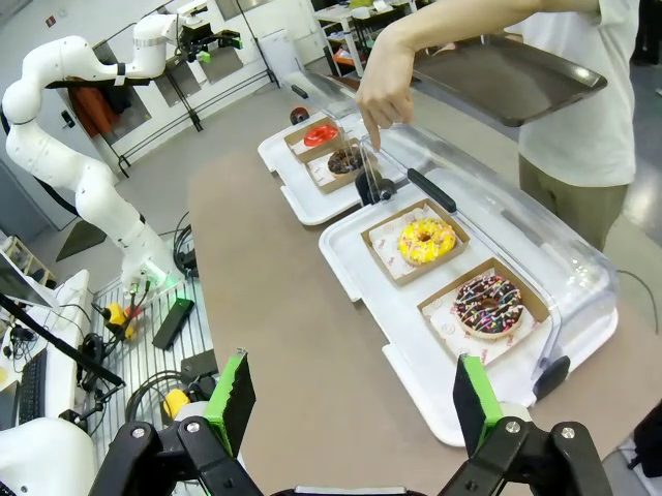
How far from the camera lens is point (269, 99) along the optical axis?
12.357 feet

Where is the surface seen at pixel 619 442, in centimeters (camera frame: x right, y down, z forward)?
(35.2, 22.8, 31.8)

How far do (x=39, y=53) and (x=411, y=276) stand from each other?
94.8 cm

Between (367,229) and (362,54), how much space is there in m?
2.960

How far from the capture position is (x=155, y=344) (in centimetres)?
87.5

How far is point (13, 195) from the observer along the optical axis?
330.5 cm

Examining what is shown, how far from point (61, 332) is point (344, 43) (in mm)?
3272

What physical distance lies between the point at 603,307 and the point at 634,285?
1.221 meters

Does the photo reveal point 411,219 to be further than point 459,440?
Yes

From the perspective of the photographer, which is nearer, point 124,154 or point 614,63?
point 614,63

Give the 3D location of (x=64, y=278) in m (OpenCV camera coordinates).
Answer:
(-2.419, 0.196, 2.780)

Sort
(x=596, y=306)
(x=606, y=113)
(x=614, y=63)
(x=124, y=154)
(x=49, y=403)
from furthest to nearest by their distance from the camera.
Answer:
(x=124, y=154), (x=49, y=403), (x=606, y=113), (x=614, y=63), (x=596, y=306)

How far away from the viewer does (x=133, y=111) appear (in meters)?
3.746

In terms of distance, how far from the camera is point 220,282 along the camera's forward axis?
2.438 ft

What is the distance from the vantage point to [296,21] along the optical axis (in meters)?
3.671

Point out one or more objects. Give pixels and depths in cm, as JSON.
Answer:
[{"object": "sprinkled chocolate donut", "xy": [486, 303], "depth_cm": 48.0}]

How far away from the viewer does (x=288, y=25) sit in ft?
12.068

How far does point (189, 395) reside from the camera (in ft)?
2.383
